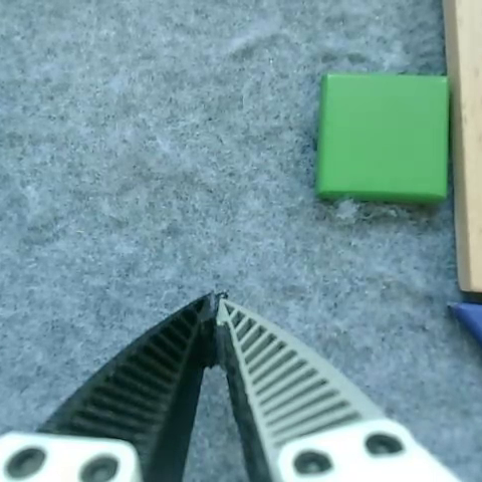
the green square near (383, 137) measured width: 3.5 centimetres
